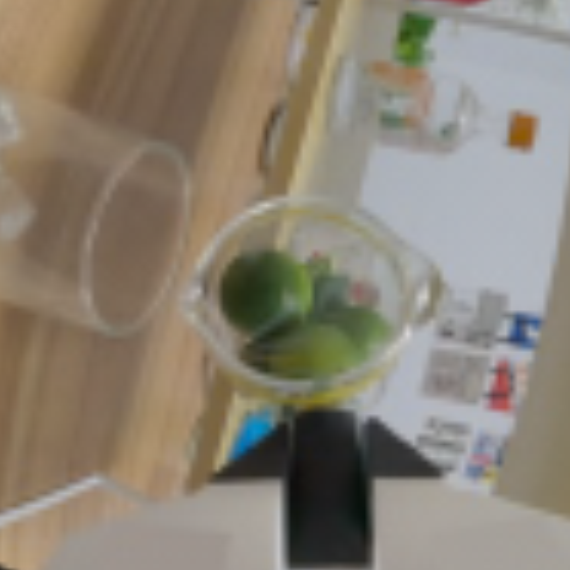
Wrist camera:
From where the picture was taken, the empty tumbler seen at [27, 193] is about 0.135 m away.
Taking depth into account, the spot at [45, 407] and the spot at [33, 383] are 0.029 m apart.
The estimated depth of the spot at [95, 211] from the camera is 0.132 m.
